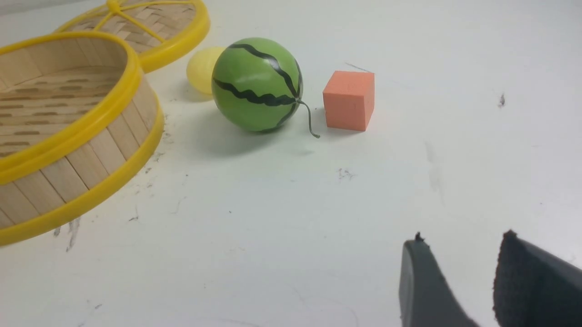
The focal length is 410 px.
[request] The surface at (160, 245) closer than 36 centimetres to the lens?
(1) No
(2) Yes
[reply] 2
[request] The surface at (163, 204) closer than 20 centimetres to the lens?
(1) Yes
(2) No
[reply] 2
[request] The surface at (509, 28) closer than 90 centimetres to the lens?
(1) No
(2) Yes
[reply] 2
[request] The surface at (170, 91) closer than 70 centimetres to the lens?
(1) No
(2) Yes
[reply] 2
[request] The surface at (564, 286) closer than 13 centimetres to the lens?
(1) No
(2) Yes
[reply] 2
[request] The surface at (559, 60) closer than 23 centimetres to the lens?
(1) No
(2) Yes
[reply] 1
